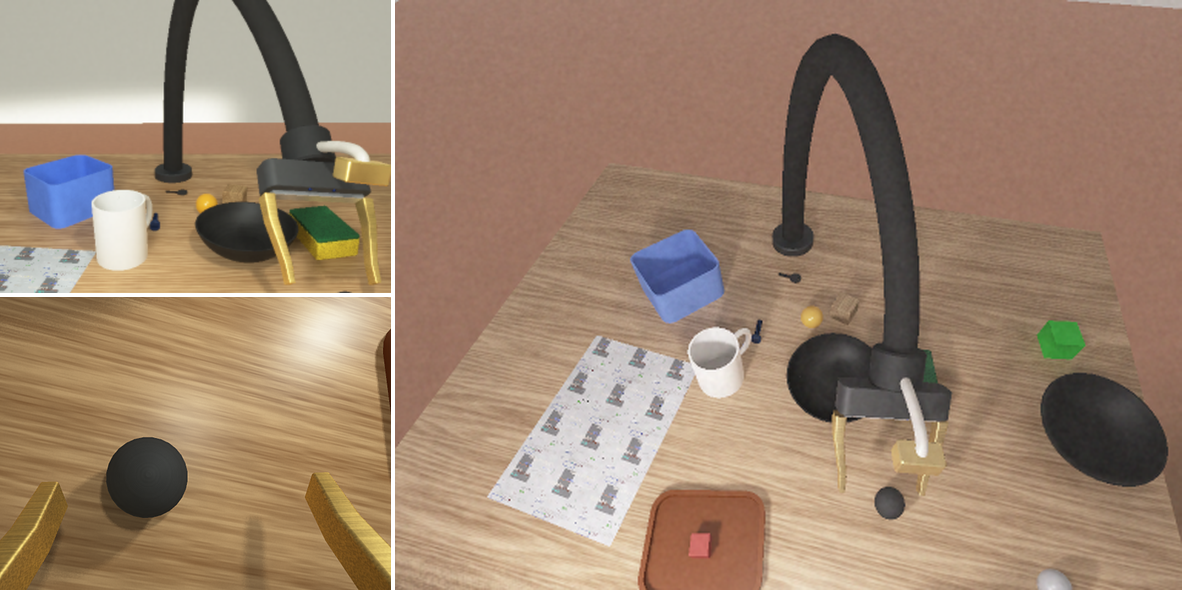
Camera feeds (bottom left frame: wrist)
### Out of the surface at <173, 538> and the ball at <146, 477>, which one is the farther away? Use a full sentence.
Depth comparison of the surface at <173, 538> and the ball at <146, 477>: the farther is the surface at <173, 538>.

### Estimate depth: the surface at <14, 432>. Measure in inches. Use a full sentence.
The surface at <14, 432> appears at a camera distance of 6.6 inches.

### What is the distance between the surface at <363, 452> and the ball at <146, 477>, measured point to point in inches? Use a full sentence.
A straight line from the surface at <363, 452> to the ball at <146, 477> would be 6.2 inches long.

